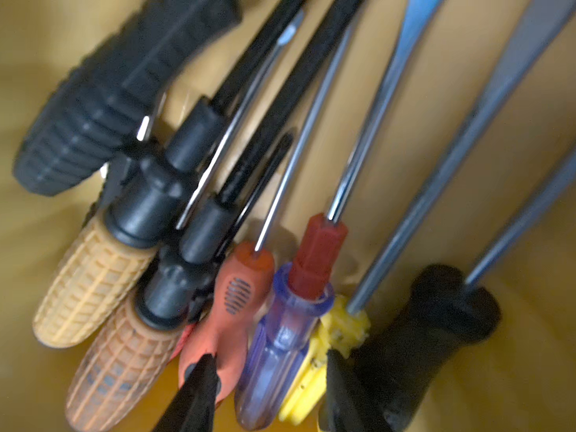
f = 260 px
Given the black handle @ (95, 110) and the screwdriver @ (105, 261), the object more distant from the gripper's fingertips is the black handle.
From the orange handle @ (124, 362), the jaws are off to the right as seen in the photo.
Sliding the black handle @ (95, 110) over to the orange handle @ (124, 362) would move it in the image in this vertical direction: down.
